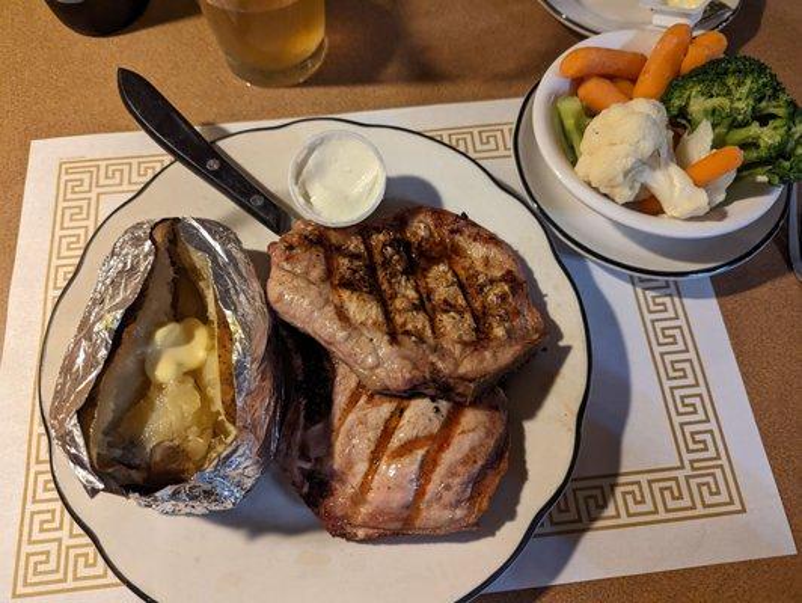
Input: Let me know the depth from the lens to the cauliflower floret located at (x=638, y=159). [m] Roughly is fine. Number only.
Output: 0.48
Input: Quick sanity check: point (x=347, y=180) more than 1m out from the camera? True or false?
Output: False
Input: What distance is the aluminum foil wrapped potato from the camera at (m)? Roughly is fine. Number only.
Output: 0.45
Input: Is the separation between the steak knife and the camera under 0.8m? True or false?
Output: True
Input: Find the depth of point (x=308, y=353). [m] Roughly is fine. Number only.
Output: 0.49
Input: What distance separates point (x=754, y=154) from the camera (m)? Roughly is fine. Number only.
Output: 0.50
